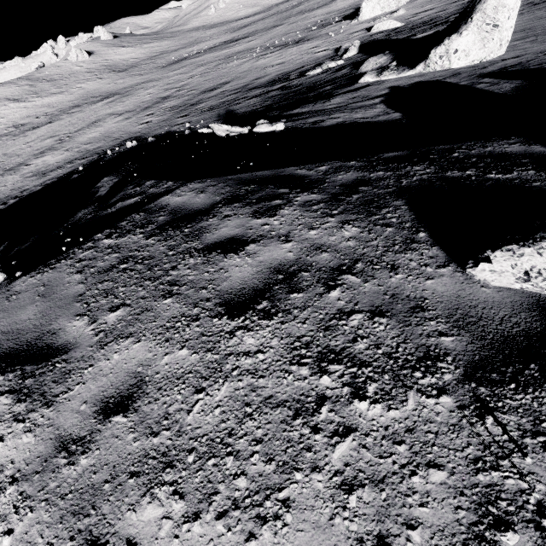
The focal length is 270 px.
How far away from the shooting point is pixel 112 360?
2553 millimetres

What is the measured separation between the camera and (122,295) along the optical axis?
10.4 ft

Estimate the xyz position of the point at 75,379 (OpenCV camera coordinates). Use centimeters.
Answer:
(-179, 97, 248)

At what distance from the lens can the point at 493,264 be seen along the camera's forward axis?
7.92 feet

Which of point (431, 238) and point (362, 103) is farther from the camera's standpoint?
point (362, 103)

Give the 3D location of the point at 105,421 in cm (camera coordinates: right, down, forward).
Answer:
(-133, 118, 217)

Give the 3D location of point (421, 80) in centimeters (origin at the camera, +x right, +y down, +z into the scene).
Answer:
(674, -870, 1235)

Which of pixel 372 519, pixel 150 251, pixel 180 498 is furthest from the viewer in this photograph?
pixel 150 251

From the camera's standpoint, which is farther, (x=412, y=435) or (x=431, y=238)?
(x=431, y=238)

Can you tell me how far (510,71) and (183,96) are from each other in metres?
30.1

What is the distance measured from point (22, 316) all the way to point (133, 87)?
51.3 m

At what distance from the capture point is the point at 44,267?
3.88m

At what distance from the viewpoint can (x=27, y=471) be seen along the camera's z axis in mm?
2012

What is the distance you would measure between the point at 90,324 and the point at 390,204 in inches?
155

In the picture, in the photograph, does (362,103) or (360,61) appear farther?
(360,61)

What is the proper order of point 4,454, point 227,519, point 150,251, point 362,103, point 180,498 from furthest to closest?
point 362,103 → point 150,251 → point 4,454 → point 180,498 → point 227,519

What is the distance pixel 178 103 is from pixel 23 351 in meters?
32.9

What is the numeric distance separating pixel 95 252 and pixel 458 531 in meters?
4.67

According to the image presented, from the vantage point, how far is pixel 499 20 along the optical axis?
11.3 metres

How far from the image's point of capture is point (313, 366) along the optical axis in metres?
2.19

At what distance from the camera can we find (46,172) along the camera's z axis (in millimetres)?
23922

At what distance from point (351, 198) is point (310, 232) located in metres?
1.04

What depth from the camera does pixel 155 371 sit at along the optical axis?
2396 millimetres
